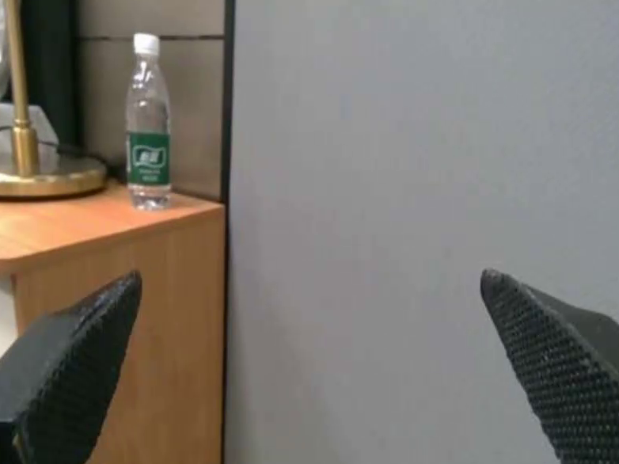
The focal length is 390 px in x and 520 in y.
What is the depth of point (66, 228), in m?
0.466
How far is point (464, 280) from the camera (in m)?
0.451
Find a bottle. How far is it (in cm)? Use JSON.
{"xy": [148, 106], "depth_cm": 53.8}
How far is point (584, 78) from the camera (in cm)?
36.0
